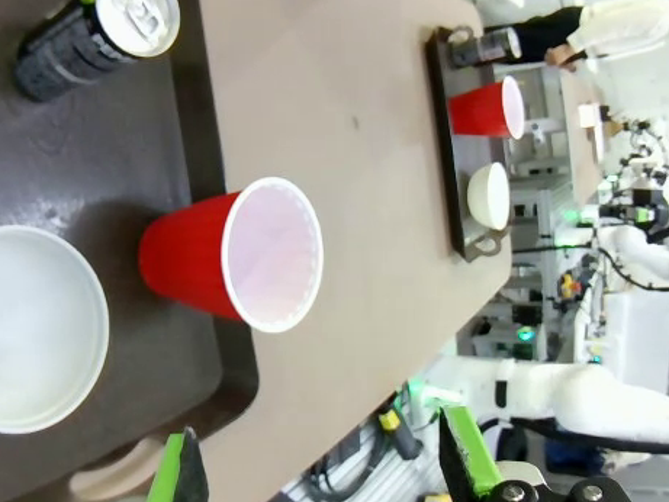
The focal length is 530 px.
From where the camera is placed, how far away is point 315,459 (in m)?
0.55

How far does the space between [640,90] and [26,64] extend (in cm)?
551.8

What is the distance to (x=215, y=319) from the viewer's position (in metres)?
0.43

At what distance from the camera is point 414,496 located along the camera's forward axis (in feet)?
3.54

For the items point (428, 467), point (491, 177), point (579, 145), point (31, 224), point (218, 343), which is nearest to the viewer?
point (31, 224)

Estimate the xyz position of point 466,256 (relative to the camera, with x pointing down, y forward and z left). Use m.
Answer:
(0.009, 0.852, -0.218)

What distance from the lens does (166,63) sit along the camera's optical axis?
38.5 cm

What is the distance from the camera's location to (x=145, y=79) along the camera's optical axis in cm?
36.8

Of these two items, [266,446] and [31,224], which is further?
[266,446]

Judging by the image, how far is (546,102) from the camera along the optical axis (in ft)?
12.37

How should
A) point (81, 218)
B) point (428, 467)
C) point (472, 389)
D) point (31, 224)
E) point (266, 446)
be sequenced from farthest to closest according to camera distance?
point (428, 467) > point (472, 389) > point (266, 446) > point (81, 218) > point (31, 224)

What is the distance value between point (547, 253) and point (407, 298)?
2093mm

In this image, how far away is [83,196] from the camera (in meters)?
0.33

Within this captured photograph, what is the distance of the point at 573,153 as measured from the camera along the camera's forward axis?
7.251 feet

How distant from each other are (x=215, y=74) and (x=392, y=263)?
13.99 inches

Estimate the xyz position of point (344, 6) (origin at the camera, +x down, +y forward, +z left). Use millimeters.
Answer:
(-301, 602, -16)

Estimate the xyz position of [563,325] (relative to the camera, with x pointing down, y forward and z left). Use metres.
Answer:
(0.402, 2.624, -1.229)

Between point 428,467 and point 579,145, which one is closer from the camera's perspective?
point 428,467

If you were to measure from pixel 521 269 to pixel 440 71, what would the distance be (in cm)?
233.8

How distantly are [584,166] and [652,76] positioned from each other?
119.33 inches

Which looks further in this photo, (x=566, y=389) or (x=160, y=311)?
(x=566, y=389)

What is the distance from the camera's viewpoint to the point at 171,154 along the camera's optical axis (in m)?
0.39

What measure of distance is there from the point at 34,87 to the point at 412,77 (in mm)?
582
